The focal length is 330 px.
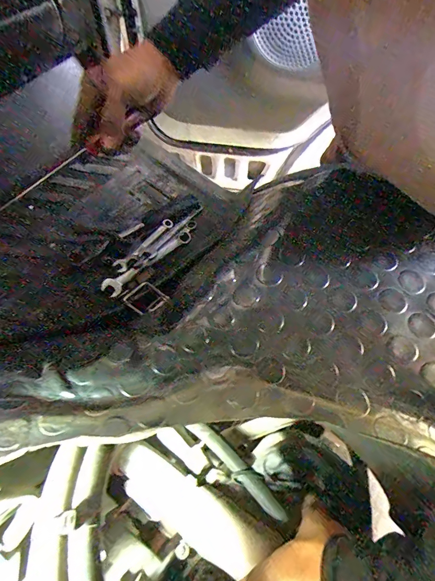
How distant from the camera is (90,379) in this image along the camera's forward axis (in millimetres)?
234

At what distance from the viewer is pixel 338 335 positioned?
250 millimetres

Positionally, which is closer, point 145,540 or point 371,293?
point 371,293

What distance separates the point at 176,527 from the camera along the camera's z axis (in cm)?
34.0

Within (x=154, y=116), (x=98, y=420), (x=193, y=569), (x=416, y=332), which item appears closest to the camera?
(x=98, y=420)

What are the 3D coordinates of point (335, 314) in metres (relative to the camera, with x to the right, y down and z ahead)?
(0.093, 0.019, 0.257)

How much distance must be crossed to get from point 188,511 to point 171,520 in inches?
0.78

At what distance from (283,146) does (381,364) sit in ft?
2.073

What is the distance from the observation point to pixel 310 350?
247 mm

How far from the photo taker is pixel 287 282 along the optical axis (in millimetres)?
269

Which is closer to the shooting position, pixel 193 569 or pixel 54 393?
pixel 54 393

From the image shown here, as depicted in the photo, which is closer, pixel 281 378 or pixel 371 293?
pixel 281 378

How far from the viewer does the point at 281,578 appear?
9.54 inches

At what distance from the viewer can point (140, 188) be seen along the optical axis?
2.059ft

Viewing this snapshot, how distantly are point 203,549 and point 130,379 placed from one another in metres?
0.217

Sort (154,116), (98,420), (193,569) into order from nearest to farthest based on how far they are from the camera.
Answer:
(98,420) → (193,569) → (154,116)

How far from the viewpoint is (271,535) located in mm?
313

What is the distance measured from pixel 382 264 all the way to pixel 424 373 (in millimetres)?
91

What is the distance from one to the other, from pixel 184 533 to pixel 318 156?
830 millimetres

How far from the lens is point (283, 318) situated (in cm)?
25.8

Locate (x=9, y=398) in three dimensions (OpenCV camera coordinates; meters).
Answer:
(-0.144, 0.075, 0.227)

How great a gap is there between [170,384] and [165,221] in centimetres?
37.7

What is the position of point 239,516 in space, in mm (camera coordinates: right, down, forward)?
(22, 228, 330)
